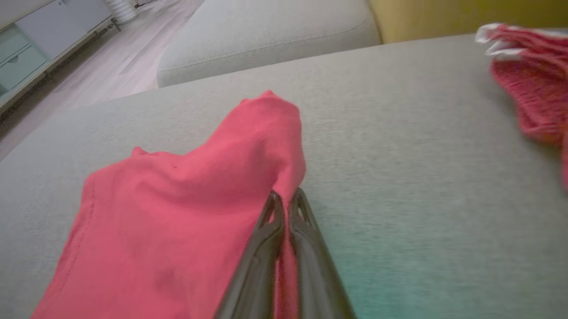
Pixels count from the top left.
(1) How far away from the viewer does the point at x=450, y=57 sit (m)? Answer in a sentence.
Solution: The range from the camera to the point at x=450, y=57 is 0.247 meters.
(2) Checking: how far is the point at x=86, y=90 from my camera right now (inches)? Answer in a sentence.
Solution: The point at x=86, y=90 sits 62.1 inches from the camera.
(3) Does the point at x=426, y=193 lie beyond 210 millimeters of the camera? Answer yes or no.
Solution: no
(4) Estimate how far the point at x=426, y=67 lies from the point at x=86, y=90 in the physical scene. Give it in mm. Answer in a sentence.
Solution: The straight-line distance between the point at x=86, y=90 and the point at x=426, y=67 is 2180 millimeters.
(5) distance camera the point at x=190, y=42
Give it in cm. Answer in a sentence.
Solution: The z-distance from the camera to the point at x=190, y=42 is 53.8 centimeters.
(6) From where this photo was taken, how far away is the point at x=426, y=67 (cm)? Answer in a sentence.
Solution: From the lens, the point at x=426, y=67 is about 24.2 centimeters away.
